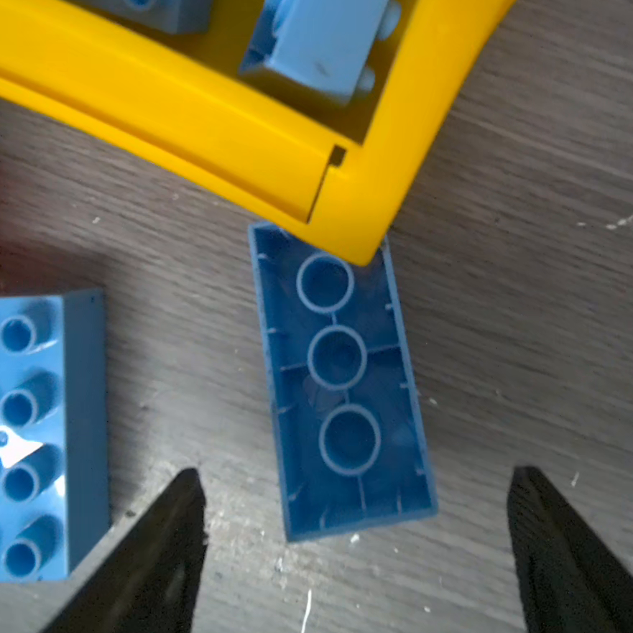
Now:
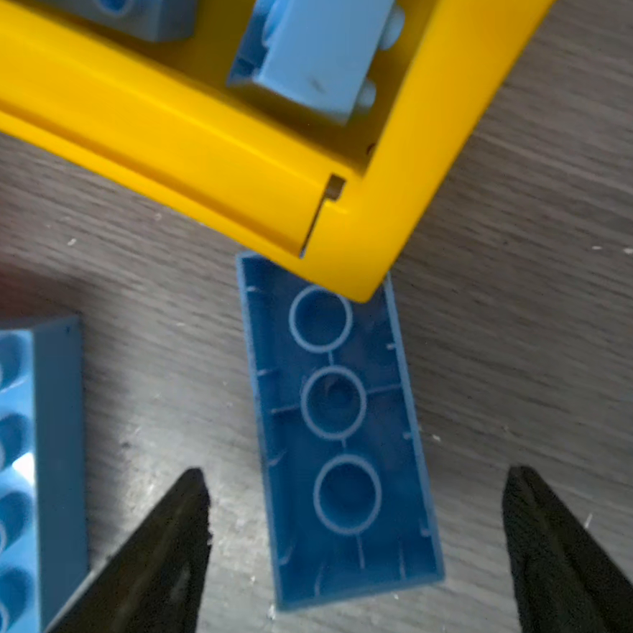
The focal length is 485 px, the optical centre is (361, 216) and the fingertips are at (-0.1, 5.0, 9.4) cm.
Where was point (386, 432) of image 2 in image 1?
[384, 388]
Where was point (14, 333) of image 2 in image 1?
[46, 298]
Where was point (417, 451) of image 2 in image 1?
[413, 401]
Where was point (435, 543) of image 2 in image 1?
[430, 482]
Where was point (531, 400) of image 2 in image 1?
[521, 366]
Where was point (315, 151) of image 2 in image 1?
[319, 126]
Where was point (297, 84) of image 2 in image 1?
[304, 68]
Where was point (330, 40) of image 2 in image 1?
[332, 29]
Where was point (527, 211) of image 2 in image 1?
[517, 190]
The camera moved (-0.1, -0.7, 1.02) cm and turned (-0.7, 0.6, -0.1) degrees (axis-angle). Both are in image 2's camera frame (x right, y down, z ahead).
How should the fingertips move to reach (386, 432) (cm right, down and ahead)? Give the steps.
Match in image 1: (384, 388)
Lens distortion: small
Corrected for the turn = (384, 388) rotated by (0.7, -0.6, 0.1) degrees = (379, 381)
Shift in y = 381 - 432 = -51 px
Pixels from centre = 381 - 216 = 165 px
Depth = (focal length * move down - pixels from centre * move ahead) / shift = (485 * (-0.7) - 165 * 1.02) / (-51) = (-339.5 - 168.3) / (-51) = -507.8 / (-51) = 10.0 cm
Right of the camera: about 0.5 cm
Down from the camera: about 4.2 cm
From the fingertips = (right, down, depth) - fingertips = (0.5, 4.2, 10.0) - (-0.1, 5.0, 9.4) = (0.6, -0.8, 0.6) cm
Between the fingers? maybe
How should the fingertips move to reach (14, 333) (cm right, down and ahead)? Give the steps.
Match in image 1: (46, 298)
Lens distortion: small
Corrected for the turn = (46, 298) rotated by (0.7, -0.6, 0.1) degrees = (39, 292)
Shift in y = 292 - 333 = -41 px
Pixels from centre = 292 - 216 = 76 px
Depth = (focal length * move down - pixels from centre * move ahead) / shift = (485 * (-0.7) - 76 * 1.02) / (-41) = (-339.5 - 77.52) / (-41) = -417.02 / (-41) = 10.2 cm
Right of the camera: about -7.3 cm
Down from the camera: about 2.3 cm
From the fingertips = (right, down, depth) - fingertips = (-7.3, 2.3, 10.2) - (-0.1, 5.0, 9.4) = (-7.2, -2.7, 0.8) cm
Between the fingers? no
